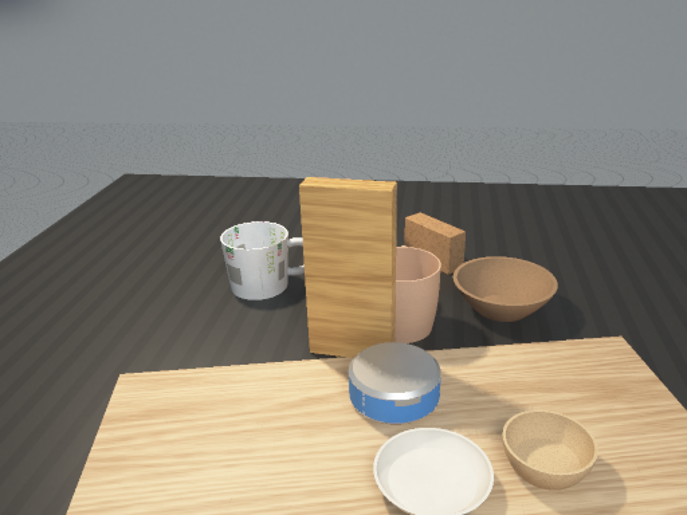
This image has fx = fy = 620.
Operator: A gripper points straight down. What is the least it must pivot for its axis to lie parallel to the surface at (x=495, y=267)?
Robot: 31°
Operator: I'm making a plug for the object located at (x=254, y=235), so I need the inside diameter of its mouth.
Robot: 3 inches
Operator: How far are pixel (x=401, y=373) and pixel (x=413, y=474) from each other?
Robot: 4 inches
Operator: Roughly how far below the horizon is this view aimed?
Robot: 27°
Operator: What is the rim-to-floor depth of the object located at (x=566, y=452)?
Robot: 1 inch
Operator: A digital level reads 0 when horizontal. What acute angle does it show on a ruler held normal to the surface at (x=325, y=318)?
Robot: 0°
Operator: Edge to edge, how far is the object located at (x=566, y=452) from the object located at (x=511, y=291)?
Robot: 6 inches
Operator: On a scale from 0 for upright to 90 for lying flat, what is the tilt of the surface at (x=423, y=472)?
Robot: 90°
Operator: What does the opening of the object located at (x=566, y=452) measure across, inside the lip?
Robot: 3 inches
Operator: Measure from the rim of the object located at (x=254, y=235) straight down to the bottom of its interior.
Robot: 3 inches
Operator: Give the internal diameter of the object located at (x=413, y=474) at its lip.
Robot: 3 inches
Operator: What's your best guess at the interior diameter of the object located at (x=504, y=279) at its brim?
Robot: 4 inches
